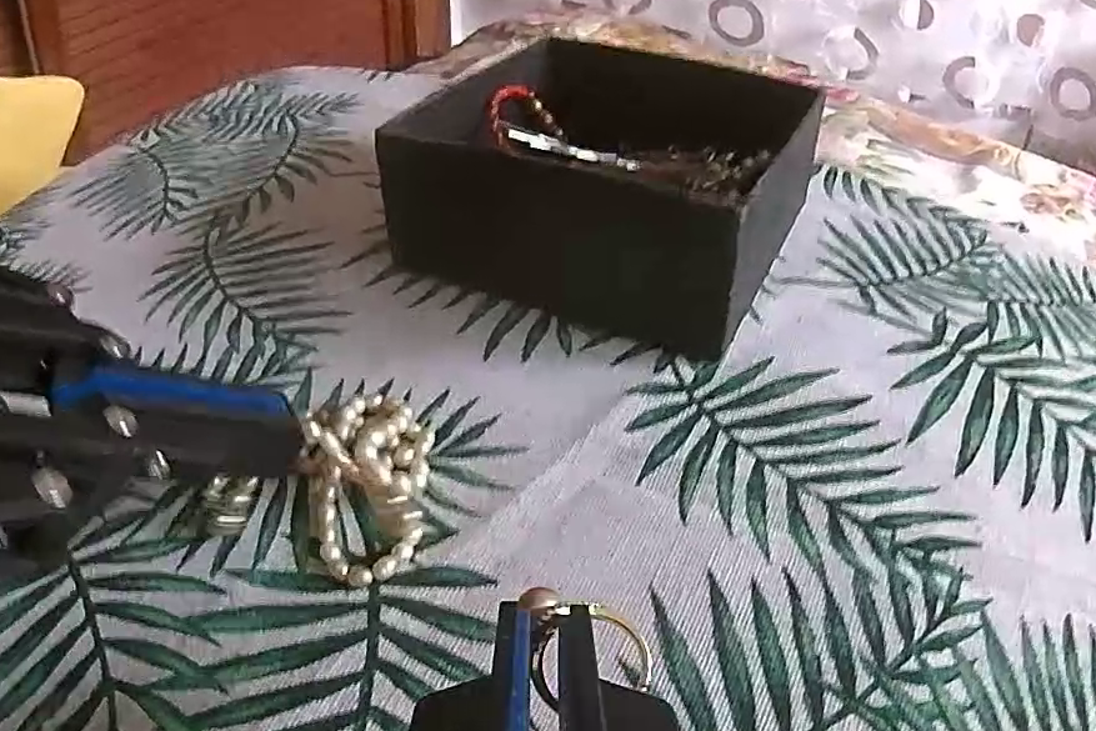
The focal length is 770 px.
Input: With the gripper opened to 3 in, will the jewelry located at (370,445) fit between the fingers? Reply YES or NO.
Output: YES.
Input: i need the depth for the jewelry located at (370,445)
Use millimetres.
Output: 203 mm.
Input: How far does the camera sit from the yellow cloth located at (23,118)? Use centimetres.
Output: 51.4 cm.
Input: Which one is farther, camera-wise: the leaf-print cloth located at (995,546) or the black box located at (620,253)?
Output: The black box.
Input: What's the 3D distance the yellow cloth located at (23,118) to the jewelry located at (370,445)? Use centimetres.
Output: 58.4 cm.
